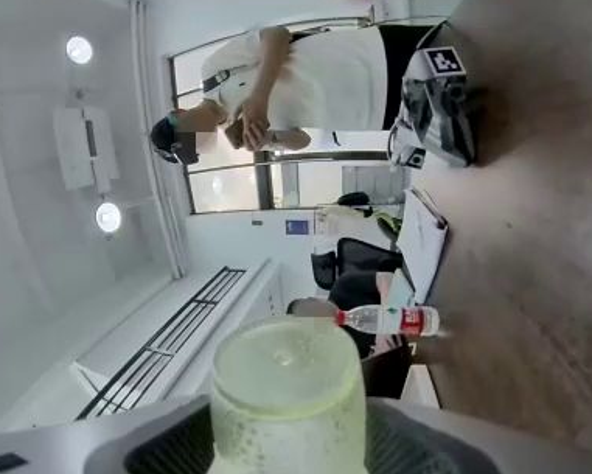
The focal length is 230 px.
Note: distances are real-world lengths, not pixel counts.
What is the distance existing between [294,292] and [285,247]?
0.971m

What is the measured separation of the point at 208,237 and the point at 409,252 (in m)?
4.705

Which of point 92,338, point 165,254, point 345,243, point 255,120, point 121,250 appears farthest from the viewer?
point 165,254

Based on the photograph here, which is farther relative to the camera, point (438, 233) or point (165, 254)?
point (165, 254)

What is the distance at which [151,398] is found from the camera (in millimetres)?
1701

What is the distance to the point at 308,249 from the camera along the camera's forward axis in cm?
438.0

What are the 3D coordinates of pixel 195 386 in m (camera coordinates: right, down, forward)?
(-1.045, 1.486, 1.948)

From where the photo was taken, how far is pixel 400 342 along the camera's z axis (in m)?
0.667

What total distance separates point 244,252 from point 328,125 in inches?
162.28

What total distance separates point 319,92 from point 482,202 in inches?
23.63

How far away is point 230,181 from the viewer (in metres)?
4.686

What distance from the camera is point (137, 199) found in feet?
14.471

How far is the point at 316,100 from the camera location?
732 millimetres

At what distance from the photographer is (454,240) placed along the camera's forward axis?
1.327ft

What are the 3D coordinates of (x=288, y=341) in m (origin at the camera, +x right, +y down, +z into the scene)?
(-0.003, 0.047, 0.099)

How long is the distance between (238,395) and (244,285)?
3.803m

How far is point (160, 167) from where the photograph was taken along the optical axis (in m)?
4.421

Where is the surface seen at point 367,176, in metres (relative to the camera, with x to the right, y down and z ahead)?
(1.201, -1.047, 3.917)

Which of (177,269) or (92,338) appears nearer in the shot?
(92,338)

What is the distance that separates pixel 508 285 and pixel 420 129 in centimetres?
27.9

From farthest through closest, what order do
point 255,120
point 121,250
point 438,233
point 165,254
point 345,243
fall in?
point 165,254, point 121,250, point 345,243, point 255,120, point 438,233

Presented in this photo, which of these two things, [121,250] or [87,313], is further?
[121,250]

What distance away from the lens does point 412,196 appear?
665 mm
